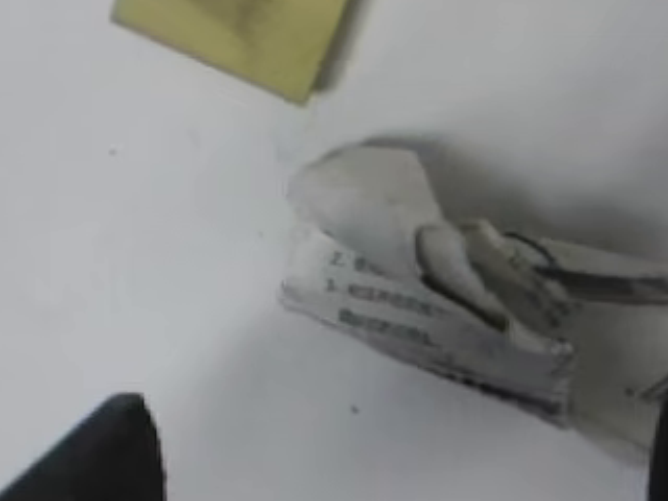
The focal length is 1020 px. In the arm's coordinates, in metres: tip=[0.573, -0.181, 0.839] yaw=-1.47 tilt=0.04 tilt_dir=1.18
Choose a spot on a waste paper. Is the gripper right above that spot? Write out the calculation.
Waste paper: pixel (468, 284)
Spot straight below the gripper: (417, 312)
Offset right in the picture ≈ 0.007 m
Offset up in the picture ≈ 0.011 m
Picture right, in the arm's axes = (cos(yaw), sin(yaw)) = (cos(-1.47), sin(-1.47)) = (0.101, -0.995)
Picture up, in the arm's axes = (-sin(yaw), cos(yaw)) = (0.995, 0.101)
Move = offset right · picture right + offset up · picture up = 0.007 · (0.101, -0.995) + 0.011 · (0.995, 0.101) = (0.012, -0.006) m
Goal = tip + move = (0.573, -0.181) + (0.012, -0.006) = (0.585, -0.187) m
Distance to move = √(0.012² + (-0.006)²) = 0.013 m
Lined up (within 0.02 m)? 0.013 < 0.02, so yes
